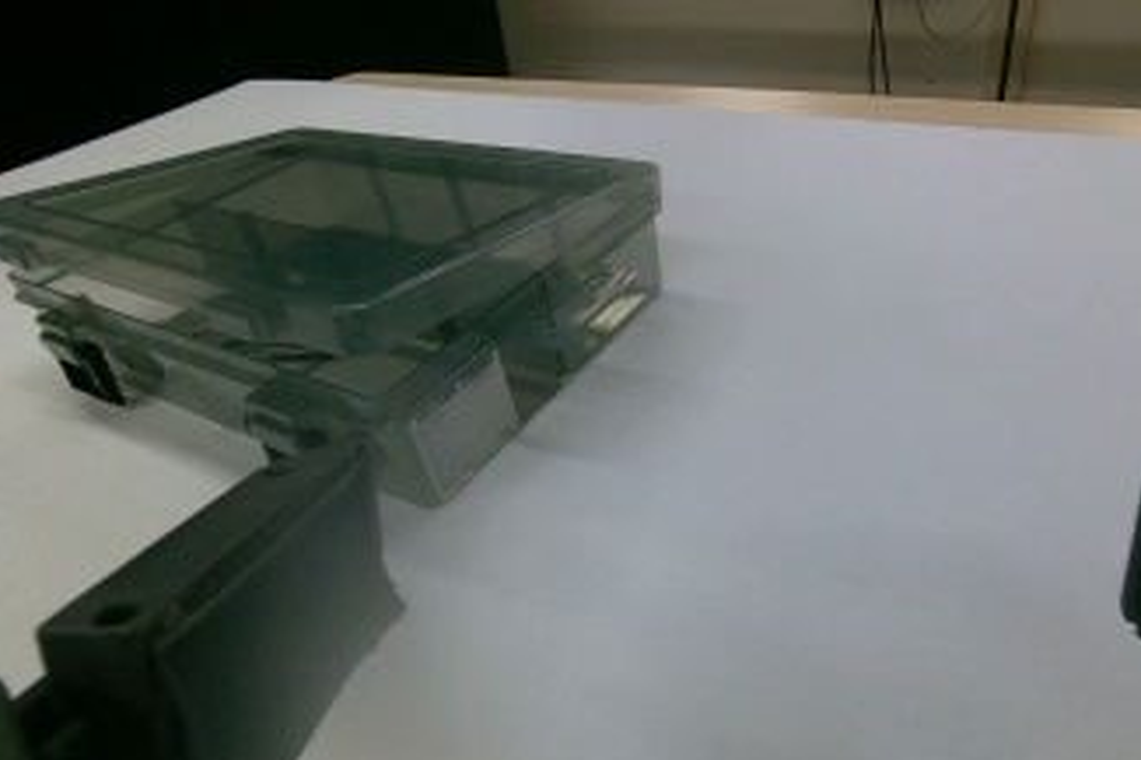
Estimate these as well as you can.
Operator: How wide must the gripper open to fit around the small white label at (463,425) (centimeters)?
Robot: That'd be about 3.3 centimeters.
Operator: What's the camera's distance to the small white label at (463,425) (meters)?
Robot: Somewhere near 0.206 meters.
